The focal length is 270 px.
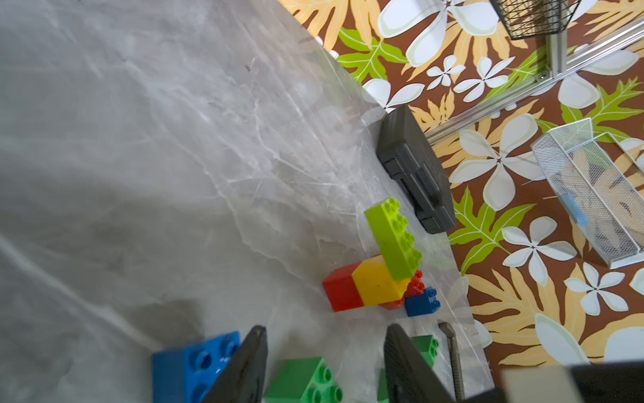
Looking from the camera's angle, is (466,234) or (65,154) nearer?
(65,154)

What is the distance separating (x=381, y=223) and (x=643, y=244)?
0.670 m

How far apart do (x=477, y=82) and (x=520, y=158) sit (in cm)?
22.5

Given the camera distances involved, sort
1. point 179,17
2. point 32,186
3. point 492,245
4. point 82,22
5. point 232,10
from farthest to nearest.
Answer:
point 492,245
point 232,10
point 179,17
point 82,22
point 32,186

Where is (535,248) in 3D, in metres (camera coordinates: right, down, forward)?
(0.522, 0.105, 0.653)

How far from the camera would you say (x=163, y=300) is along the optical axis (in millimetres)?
167

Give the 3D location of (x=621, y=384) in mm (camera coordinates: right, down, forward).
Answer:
(92, 52, 83)

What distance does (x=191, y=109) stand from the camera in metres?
0.229

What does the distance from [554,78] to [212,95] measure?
2.825 feet

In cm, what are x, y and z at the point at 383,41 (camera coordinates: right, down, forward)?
(13.5, -32.6, 56.8)

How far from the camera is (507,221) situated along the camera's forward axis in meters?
0.705

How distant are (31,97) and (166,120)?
0.234 ft

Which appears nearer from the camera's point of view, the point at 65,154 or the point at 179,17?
the point at 65,154

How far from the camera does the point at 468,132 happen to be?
2.703ft

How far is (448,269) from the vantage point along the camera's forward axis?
0.640m

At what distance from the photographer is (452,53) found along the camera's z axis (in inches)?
24.30

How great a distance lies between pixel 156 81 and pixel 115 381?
0.191 meters

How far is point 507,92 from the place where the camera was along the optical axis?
0.742 metres

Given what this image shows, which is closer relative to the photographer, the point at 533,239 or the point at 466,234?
the point at 533,239

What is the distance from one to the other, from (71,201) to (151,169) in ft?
0.157

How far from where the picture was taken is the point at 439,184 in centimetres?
57.7

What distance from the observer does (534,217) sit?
666 millimetres

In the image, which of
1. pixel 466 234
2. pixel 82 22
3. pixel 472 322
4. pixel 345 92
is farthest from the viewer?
pixel 466 234
